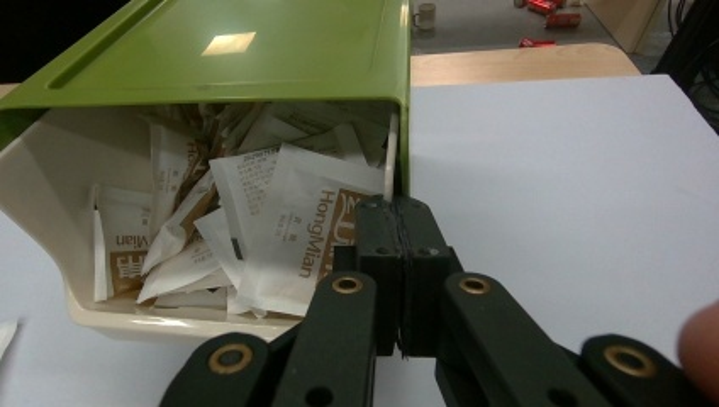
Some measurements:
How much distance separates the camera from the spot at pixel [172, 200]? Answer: about 17.1 cm
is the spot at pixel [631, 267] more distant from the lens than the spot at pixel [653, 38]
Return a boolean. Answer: false
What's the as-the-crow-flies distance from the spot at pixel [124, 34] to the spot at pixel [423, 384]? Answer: about 21.0 cm
